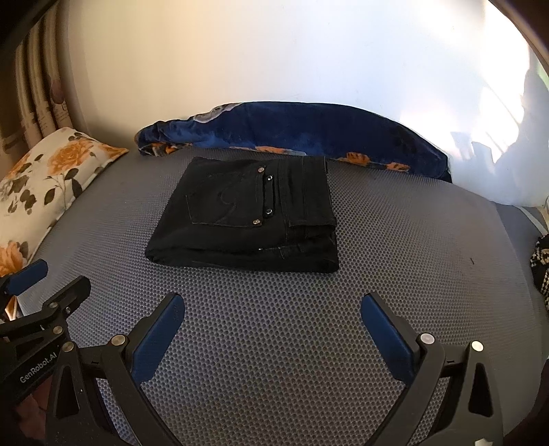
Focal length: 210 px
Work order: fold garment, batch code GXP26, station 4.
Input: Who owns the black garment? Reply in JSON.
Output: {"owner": null, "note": "can't tell from the photo"}
Input: What's the camera's distance to the point at (x=267, y=293)? Report lengths in inches. Number only.
Output: 9.4
Input: What's the depth of the point at (x=137, y=262) in this frame? Report lengths in inches. Number only.
Output: 10.6
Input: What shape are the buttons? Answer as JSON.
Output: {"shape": "round"}
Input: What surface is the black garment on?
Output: It is lying on a flat, grey textured surface.
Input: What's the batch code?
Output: GXP26
Input: closer to camera: the grey dotted mat near (x=275, y=343) or the point at (x=384, y=216)?
Output: grey dotted mat near (x=275, y=343)
Input: Distance to the point at (x=407, y=293) exceeds distance to the point at (x=347, y=339) by how much? Report lengths in inches. Number only.
Output: 1.2
